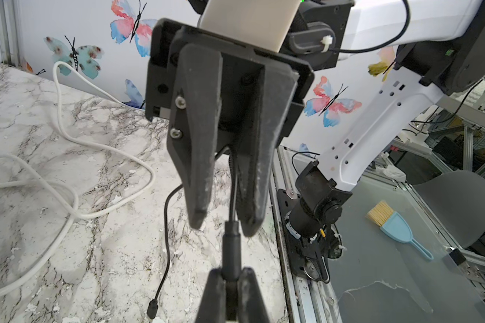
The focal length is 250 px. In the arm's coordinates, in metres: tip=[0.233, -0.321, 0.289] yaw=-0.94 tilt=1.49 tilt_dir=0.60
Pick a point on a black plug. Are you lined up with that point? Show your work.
Black plug: pixel (152, 312)
Where the gripper would land if it went straight down: (225, 278)
Gap right in the picture ≈ -0.009 m
Gap up in the picture ≈ 0.109 m, after correcting for the viewing angle (in raw pixels, the point is below the landing spot)
Picture right, in the arm's axes = (cos(yaw), sin(yaw)) = (cos(-0.94), sin(-0.94)) = (0.590, -0.808)
Picture up, in the arm's axes = (-sin(yaw), cos(yaw)) = (0.808, 0.590)
Move = gap right * picture right + gap up * picture up = -0.009 * (0.590, -0.808) + 0.109 * (0.808, 0.590) = (0.083, 0.072) m
Target = tip + move = (0.233, -0.321) + (0.083, 0.072) = (0.316, -0.249) m
Distance to move = sqrt(0.083^2 + 0.072^2) = 0.110 m
Lined up (within 0.02 m)? 0.110 >= 0.02, so no
